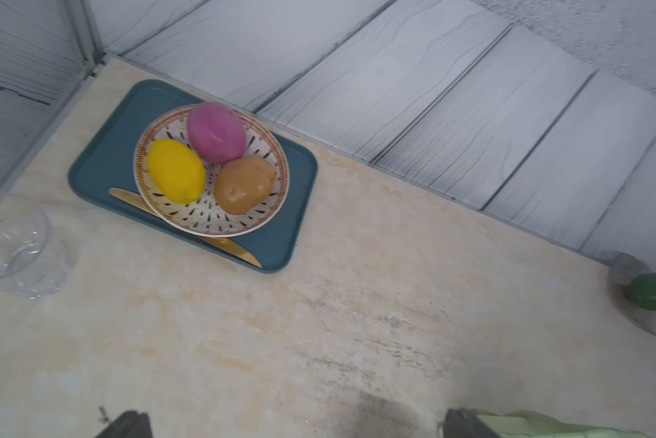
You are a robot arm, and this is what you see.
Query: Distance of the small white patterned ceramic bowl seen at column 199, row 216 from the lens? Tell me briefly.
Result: Estimated at 0.42 m.
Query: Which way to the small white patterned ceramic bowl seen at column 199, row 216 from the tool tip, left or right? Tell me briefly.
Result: I'm going with left.
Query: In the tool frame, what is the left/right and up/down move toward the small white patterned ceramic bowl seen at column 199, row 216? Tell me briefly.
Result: You'd move 0.11 m left and 0.07 m down.
